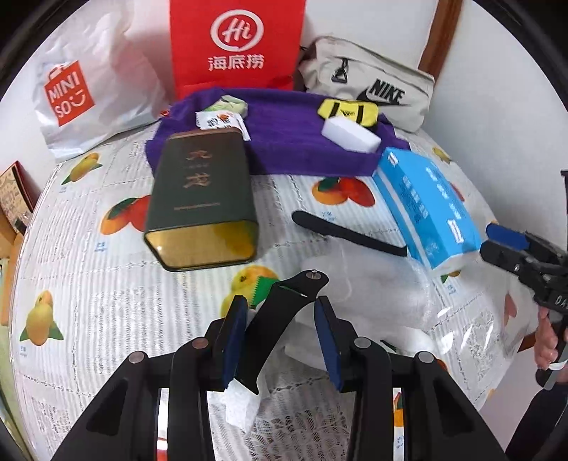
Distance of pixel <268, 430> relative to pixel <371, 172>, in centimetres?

They're about 30.7 cm apart.

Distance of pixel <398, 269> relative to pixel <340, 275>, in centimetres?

They're about 6.5 cm apart.

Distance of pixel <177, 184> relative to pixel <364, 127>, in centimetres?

They're about 31.2 cm apart.

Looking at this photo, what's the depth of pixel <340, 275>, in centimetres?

I'd say 16.8 cm.

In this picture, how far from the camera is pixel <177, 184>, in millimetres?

Estimated at 140 mm.

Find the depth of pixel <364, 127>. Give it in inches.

Maybe 12.1 in.

